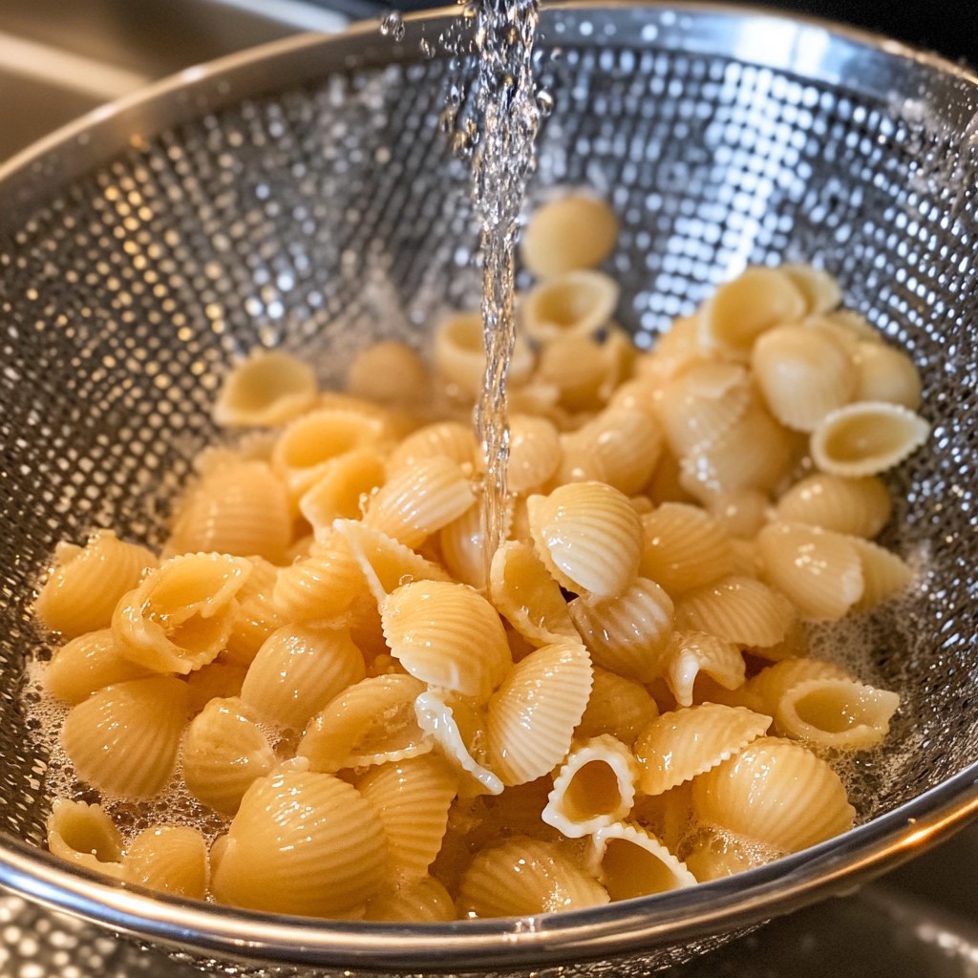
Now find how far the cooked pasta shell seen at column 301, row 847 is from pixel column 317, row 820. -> 5 millimetres
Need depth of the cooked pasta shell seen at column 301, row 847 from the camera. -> 285 millimetres
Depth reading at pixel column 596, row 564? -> 309 millimetres
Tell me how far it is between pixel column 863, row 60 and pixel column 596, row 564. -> 148 millimetres
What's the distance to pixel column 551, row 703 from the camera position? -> 298 millimetres
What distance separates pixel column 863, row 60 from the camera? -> 381 millimetres
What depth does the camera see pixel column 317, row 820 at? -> 288 millimetres
